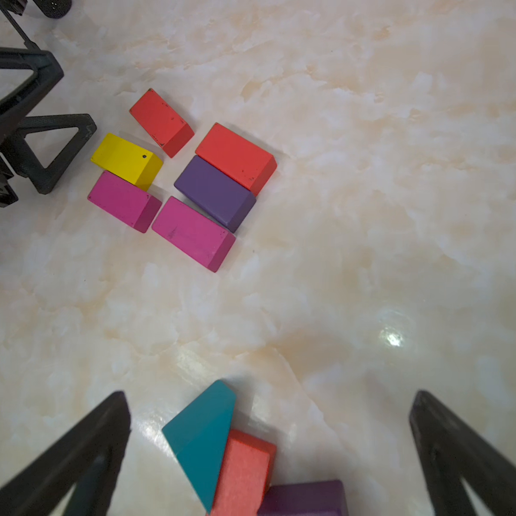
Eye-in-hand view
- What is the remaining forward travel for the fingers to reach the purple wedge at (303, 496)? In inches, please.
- Around 0.7 in
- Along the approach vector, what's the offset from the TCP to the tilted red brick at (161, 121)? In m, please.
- Around 0.204 m
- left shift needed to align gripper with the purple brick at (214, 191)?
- Yes
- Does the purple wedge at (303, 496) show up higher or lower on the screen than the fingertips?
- Lower
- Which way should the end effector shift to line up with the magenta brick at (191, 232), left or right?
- Left
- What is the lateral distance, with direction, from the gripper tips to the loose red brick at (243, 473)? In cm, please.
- 1.5 cm left
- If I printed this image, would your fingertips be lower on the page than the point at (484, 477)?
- No
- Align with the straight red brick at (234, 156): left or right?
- Left
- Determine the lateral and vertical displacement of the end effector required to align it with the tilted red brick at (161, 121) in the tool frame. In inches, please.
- 3.7 in left, 2.7 in up
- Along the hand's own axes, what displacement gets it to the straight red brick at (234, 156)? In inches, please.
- 1.1 in left, 1.9 in up, 6.3 in forward
